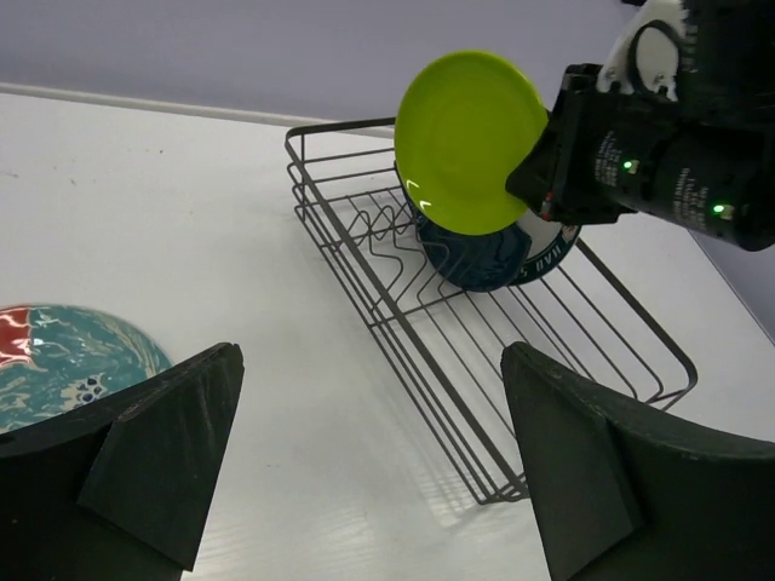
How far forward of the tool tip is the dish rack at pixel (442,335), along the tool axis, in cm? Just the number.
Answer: 20.8
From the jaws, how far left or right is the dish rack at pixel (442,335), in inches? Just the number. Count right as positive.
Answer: +2.4
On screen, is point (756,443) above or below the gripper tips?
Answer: below
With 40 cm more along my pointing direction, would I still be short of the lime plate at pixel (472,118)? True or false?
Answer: false
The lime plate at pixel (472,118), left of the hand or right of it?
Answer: right
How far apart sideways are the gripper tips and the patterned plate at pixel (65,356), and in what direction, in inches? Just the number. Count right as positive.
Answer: -9.9
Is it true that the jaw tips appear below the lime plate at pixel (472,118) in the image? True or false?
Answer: true
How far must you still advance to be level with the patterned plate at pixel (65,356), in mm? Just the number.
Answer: 116
